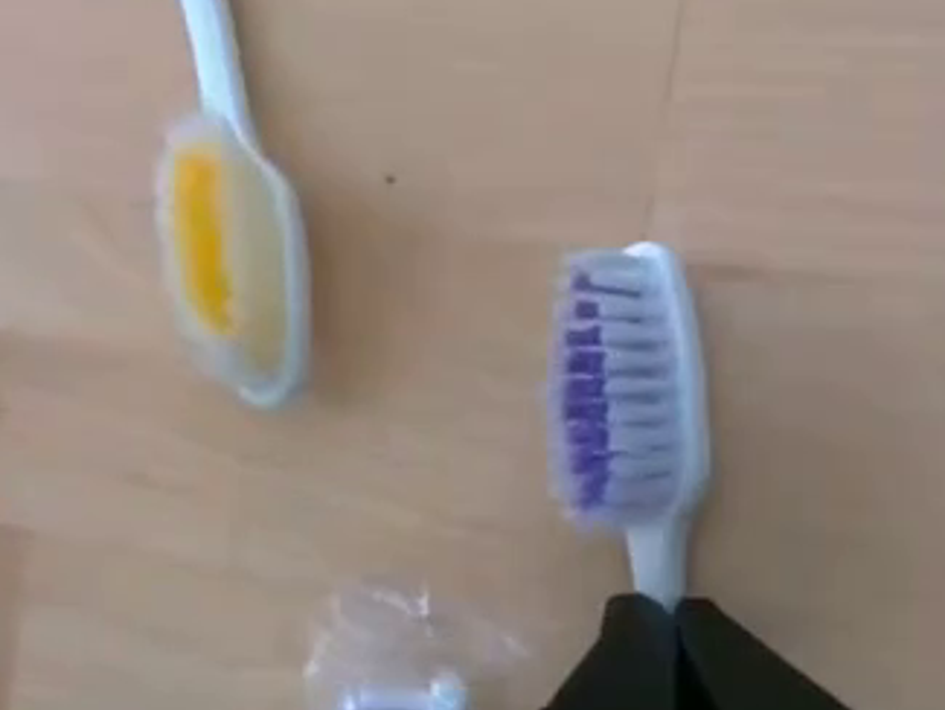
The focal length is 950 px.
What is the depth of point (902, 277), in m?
0.104
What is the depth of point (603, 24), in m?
0.108
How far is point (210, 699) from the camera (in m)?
0.119
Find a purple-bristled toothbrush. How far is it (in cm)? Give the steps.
Pixel: (629, 411)
Edges: (554, 430), (705, 422)
Span in pixels = sqrt((705 - 554)**2 + (430 - 422)**2) = 151 px
Real span ~ 1.7 cm
Distance = focal length * real span / span in pixels = 950 * 1.7 / 151 = 10.7 cm
